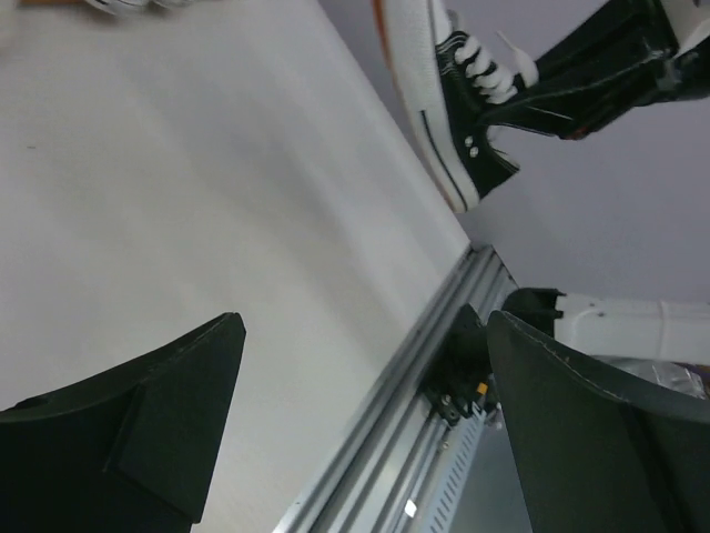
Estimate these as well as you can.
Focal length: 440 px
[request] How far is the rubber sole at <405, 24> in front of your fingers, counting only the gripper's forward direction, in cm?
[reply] 19.6 cm
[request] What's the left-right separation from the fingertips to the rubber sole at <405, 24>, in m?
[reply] right 0.024 m
